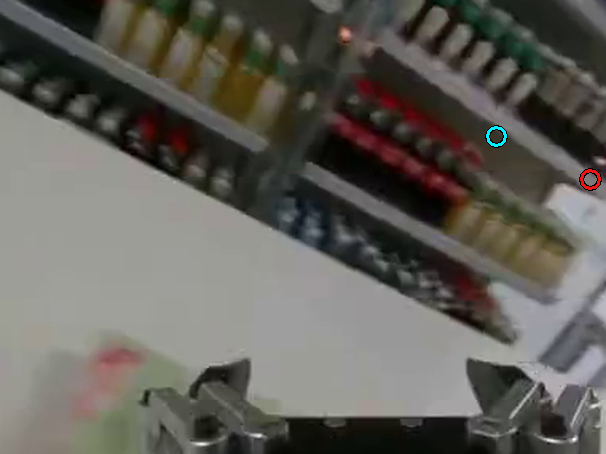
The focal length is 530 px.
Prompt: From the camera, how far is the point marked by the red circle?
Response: 4.7 ft

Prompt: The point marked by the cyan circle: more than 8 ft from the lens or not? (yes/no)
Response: No

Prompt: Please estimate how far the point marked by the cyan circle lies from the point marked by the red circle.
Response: 1.1 ft

